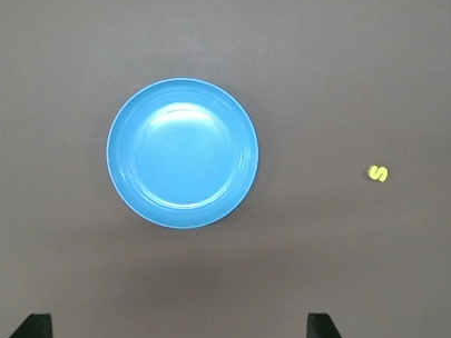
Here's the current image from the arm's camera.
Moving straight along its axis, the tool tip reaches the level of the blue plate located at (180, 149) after 42.4 cm.
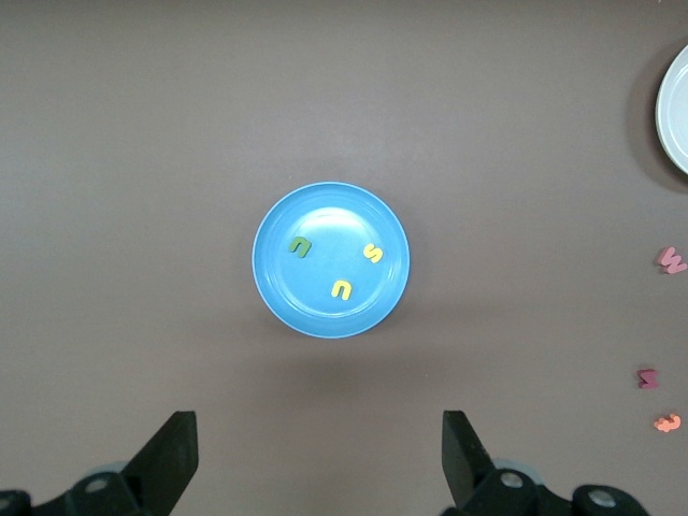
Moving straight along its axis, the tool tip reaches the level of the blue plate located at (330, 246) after 38.6 cm.
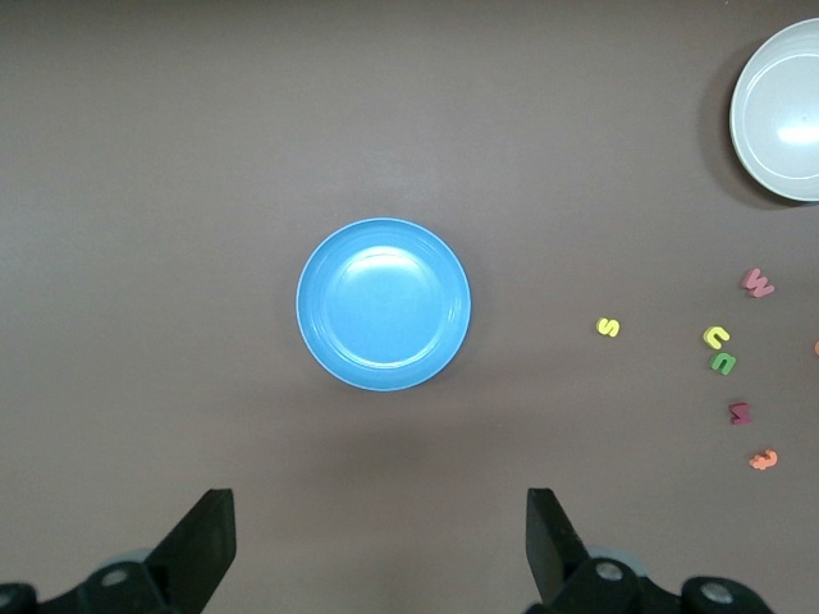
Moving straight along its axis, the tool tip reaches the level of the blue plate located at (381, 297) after 42.4 cm.
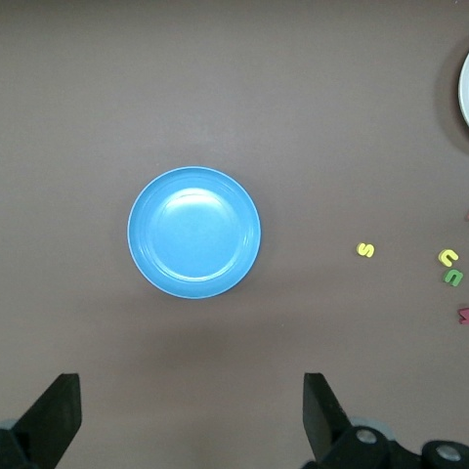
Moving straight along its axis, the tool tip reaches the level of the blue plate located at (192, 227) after 42.4 cm.
